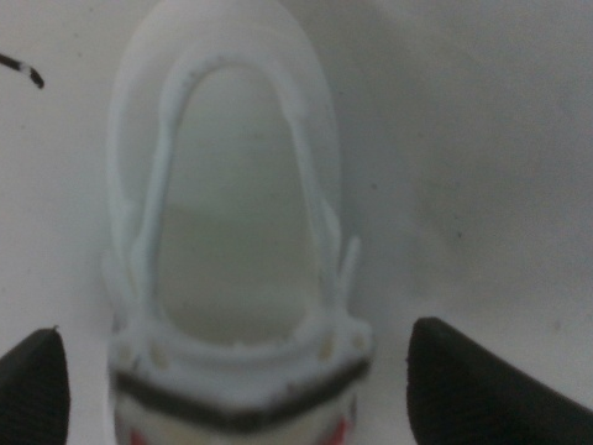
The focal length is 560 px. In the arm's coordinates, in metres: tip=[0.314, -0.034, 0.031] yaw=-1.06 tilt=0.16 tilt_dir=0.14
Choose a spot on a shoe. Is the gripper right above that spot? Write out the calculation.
Shoe: pixel (231, 235)
Spot straight below the gripper: (242, 359)
Gap right in the picture: about 0.000 m
Gap up in the picture: about 0.023 m
Picture right, in the arm's axes = (cos(yaw), sin(yaw)) = (cos(-1.06), sin(-1.06)) = (0.489, -0.872)
Picture up, in the arm's axes = (-sin(yaw), cos(yaw)) = (0.872, 0.489)
Move = gap right * picture right + gap up * picture up = 0.000 * (0.489, -0.872) + 0.023 * (0.872, 0.489) = (0.020, 0.011) m
Goal = tip + move = (0.314, -0.034) + (0.020, 0.011) = (0.334, -0.023) m
Distance to move = sqrt(0.020^2 + 0.011^2) = 0.023 m
Lined up (within 0.02 m)? 0.023 >= 0.02, so no
